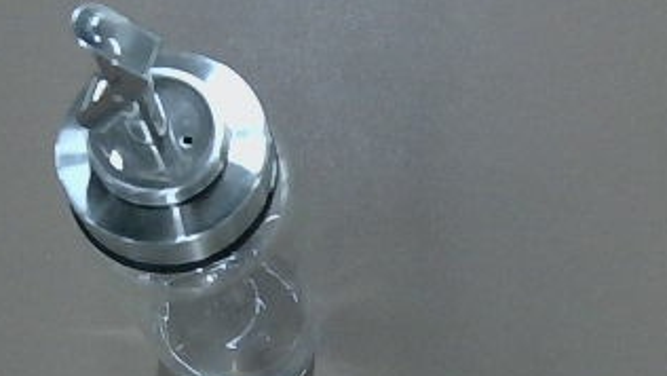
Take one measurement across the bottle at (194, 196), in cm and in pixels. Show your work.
True size: about 5.2 cm
Opposite edges: (91, 240), (284, 159)
Apparent size = sqrt((284 - 91)^2 + (240 - 159)^2) = 209 px
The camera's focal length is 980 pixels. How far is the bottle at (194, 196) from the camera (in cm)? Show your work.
Depth = focal length * true size / apparent size = 980 * 5.2 / 209 = 24.4 cm
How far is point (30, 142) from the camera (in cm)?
41.6
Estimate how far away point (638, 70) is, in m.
0.413
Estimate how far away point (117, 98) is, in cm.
20.5
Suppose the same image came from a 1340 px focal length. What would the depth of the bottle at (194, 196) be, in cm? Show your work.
Depth = focal length * true size / apparent size = 1340 * 5.2 / 209 = 33.3 cm
